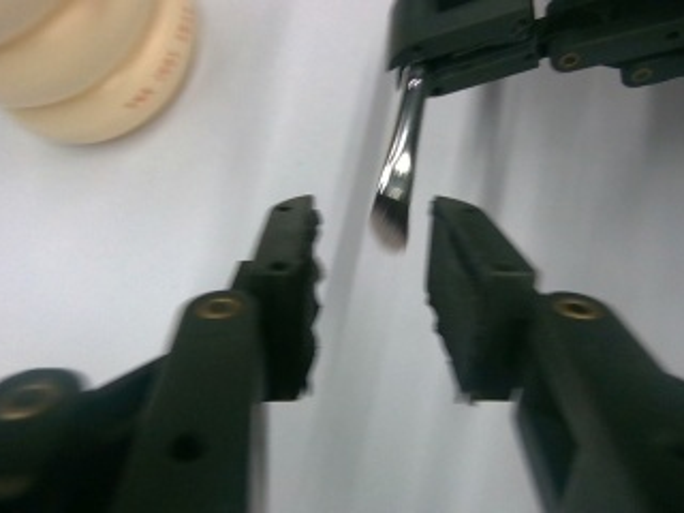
camera to the point at (340,362) distance pls -> 0.180 m
Camera-wise, the point at (20,133) or the point at (599,225), which is closer? -> the point at (599,225)
How far is the point at (84,99) beyond the point at (82,22) as seen from the camera? -> 0.029 m
Give an estimate of the distance between the point at (84,99) and the point at (20,133). -> 0.077 m
What's the range from the camera to the point at (206,249)? -> 0.202 m
Straight-line distance, the point at (82,22) to the point at (475,152)? -> 0.154 m
is the point at (475,152) closer than 0.4 m to the camera
True or false? -> true
